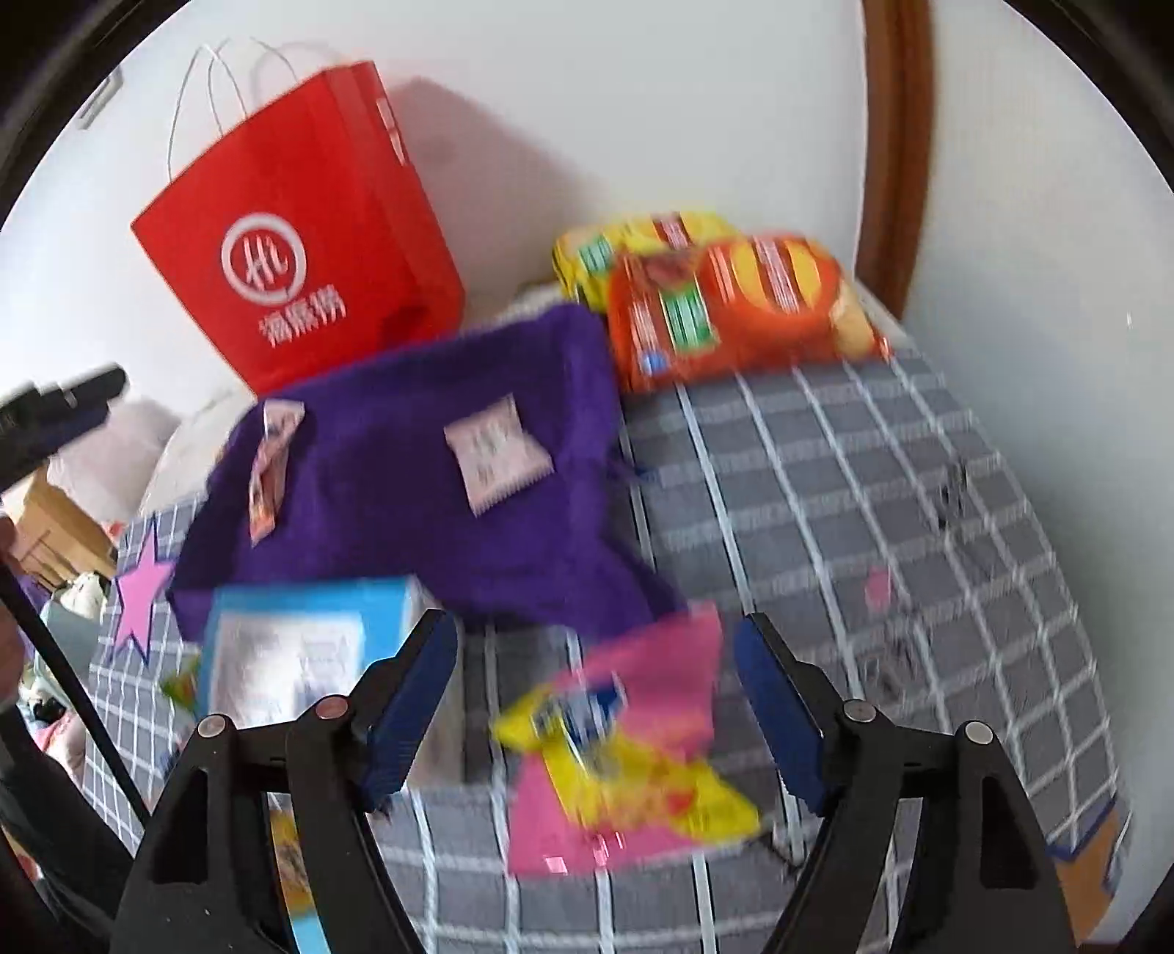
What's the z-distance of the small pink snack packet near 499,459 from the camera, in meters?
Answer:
0.261 m
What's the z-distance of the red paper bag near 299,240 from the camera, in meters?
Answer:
0.244 m
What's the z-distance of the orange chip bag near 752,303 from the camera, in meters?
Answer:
0.264 m
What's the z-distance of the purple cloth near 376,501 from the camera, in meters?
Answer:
0.280 m
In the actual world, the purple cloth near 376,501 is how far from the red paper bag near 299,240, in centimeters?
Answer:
21.3 cm
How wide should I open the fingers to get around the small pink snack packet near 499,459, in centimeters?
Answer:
4.6 cm
